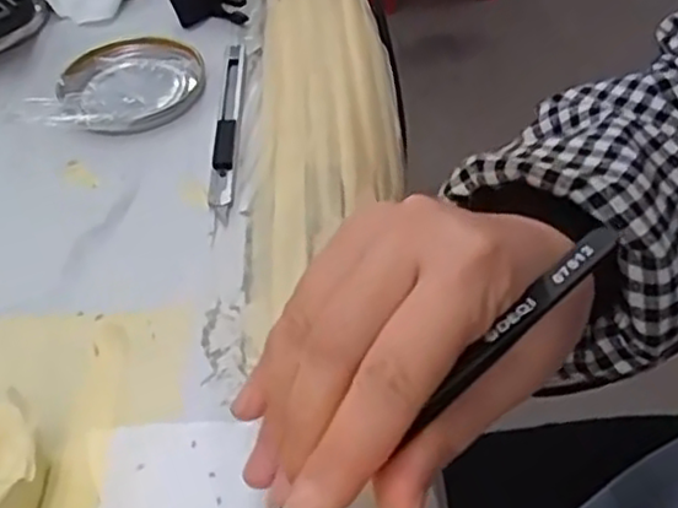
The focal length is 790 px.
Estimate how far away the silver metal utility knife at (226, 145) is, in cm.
40.2
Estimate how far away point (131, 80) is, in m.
0.419
